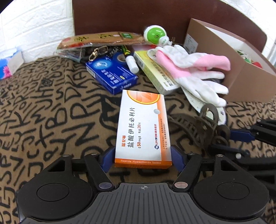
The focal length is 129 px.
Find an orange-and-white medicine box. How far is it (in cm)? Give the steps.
Position in the image: (143, 131)
Edges: (117, 128), (168, 132)
Apparent span = sqrt((168 - 117)^2 + (132 - 128)^2) = 51 px
Actual span ≈ 6.2 cm
Depth = focal length * actual span / apparent span = 129 * 6.2 / 51 = 15.7 cm
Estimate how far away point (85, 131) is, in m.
0.18
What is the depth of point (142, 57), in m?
0.25
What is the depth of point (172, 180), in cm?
14.9
